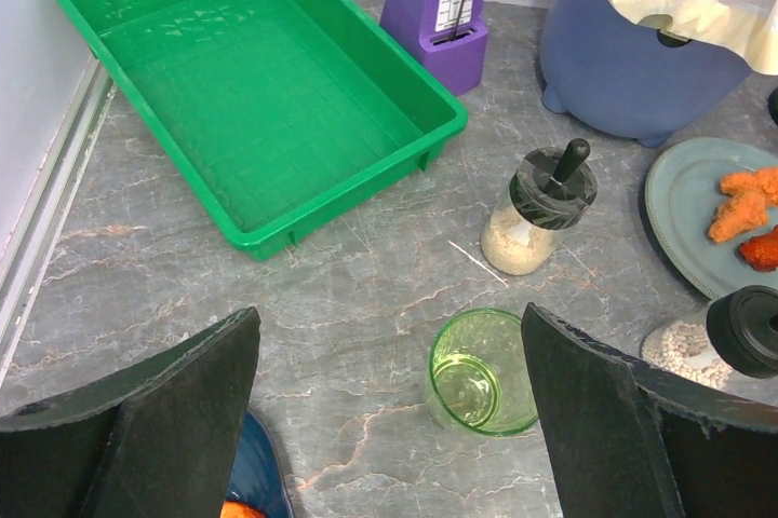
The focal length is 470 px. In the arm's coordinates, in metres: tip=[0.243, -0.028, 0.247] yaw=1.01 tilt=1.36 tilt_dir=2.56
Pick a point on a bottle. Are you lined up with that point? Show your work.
Bottle: pixel (547, 196)
Going straight down, the gripper lands at: (362, 427)
Offset right in the image ≈ 0.127 m
Offset up in the image ≈ 0.148 m
Image right, in the arm's axes = (cos(yaw), sin(yaw)) = (cos(1.01), sin(1.01)) = (0.532, 0.847)
Image up, in the arm's axes = (-sin(yaw), cos(yaw)) = (-0.847, 0.532)
Move = offset right × image right + offset up × image up = 0.127 × (0.532, 0.847) + 0.148 × (-0.847, 0.532) = (-0.058, 0.186) m
Goal = tip + move = (0.243, -0.028) + (-0.058, 0.186) = (0.185, 0.158) m
Length of the move = √((-0.058)² + 0.186²) = 0.195 m
Lined up (within 0.02 m)? 0.195 ≥ 0.02, so no
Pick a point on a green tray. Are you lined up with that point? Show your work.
Green tray: pixel (293, 108)
Going straight down, the gripper lands at: (362, 427)
Offset right in the image ≈ -0.084 m
Offset up in the image ≈ 0.316 m
Image right, in the arm's axes = (cos(yaw), sin(yaw)) = (cos(1.01), sin(1.01)) = (0.532, 0.847)
Image up, in the arm's axes = (-sin(yaw), cos(yaw)) = (-0.847, 0.532)
Move = offset right × image right + offset up × image up = -0.084 × (0.532, 0.847) + 0.316 × (-0.847, 0.532) = (-0.312, 0.097) m
Goal = tip + move = (0.243, -0.028) + (-0.312, 0.097) = (-0.069, 0.069) m
Length of the move = √((-0.312)² + 0.097²) = 0.327 m
Lined up (within 0.02 m)? 0.327 ≥ 0.02, so no
